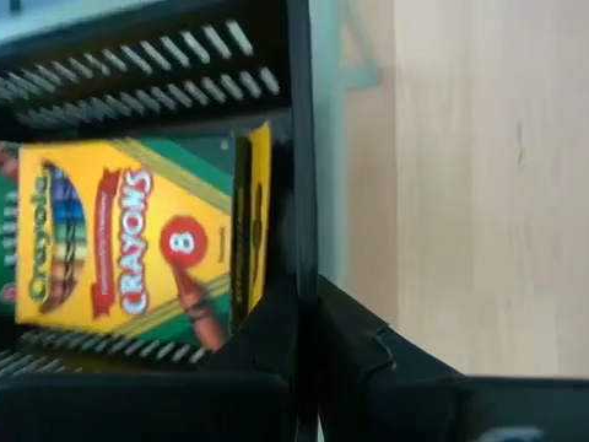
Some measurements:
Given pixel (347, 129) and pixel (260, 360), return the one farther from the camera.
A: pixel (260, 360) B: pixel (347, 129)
B

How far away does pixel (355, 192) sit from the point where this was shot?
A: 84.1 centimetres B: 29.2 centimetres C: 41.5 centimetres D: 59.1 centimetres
B

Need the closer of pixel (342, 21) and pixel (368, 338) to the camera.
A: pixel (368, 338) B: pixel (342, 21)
A

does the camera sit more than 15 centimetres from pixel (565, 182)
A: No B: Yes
B

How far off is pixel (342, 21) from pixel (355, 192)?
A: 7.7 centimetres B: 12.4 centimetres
B

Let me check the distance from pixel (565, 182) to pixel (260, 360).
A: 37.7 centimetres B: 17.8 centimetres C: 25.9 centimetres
C

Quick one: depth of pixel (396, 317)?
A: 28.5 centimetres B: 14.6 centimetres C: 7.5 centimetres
A

